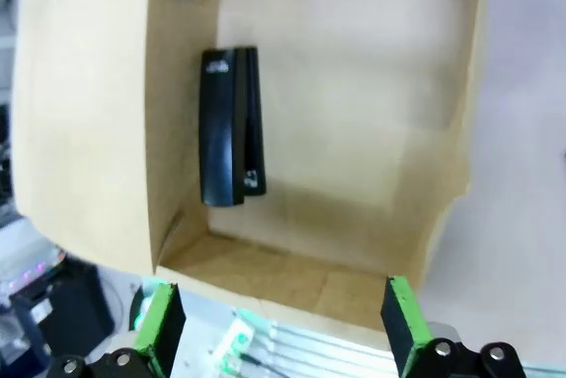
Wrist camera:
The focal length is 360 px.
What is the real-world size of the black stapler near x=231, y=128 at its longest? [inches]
4.3 in
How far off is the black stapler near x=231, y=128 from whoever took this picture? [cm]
24.0 cm
